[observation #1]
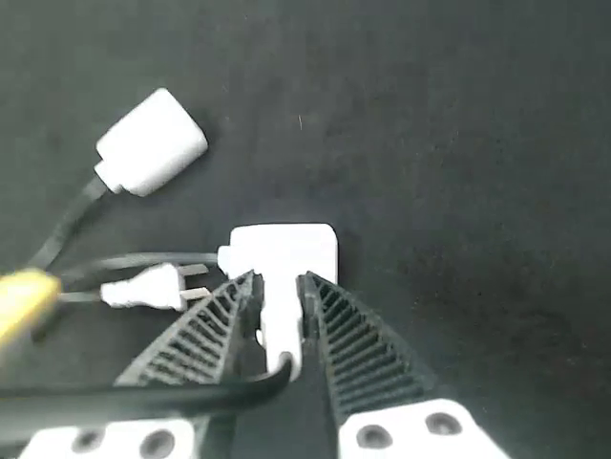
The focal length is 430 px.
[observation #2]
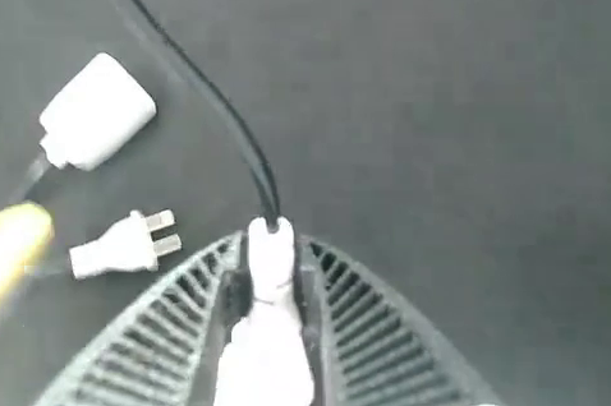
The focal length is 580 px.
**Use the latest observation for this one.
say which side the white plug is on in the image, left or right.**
Left

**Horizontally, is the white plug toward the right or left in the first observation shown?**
Left

